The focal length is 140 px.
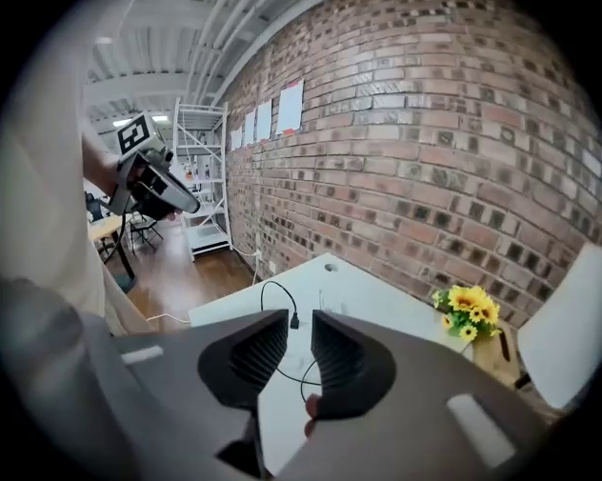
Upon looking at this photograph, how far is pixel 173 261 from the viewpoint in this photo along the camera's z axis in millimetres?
1616

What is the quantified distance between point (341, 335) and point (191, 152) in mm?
2523

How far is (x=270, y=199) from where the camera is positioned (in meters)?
0.987

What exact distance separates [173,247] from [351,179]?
107.54 inches

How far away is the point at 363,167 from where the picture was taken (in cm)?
47.3

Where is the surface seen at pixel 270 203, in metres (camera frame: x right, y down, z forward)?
(-0.213, -0.263, 0.987)

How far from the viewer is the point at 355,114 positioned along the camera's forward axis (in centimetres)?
42.4

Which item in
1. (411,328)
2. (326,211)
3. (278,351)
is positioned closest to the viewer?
(278,351)

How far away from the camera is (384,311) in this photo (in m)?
0.378

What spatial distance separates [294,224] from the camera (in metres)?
0.845

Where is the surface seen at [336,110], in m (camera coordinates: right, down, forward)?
(0.150, -0.543, 0.470)

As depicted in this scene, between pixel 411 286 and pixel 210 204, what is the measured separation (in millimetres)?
2382

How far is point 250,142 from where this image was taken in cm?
103.7

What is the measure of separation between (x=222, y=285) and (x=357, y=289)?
4.702 ft

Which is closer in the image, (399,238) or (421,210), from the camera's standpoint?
(421,210)

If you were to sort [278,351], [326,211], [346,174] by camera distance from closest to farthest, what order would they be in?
[278,351] → [346,174] → [326,211]

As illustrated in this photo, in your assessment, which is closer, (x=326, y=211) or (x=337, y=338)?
(x=337, y=338)

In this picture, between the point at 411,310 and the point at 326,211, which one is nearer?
the point at 411,310

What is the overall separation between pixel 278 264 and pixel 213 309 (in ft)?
2.509

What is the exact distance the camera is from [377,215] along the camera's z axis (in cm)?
48.2

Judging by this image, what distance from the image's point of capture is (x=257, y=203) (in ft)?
3.731

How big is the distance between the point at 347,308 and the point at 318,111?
812 millimetres

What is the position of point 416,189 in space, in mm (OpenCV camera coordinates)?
(361, -160, 362)
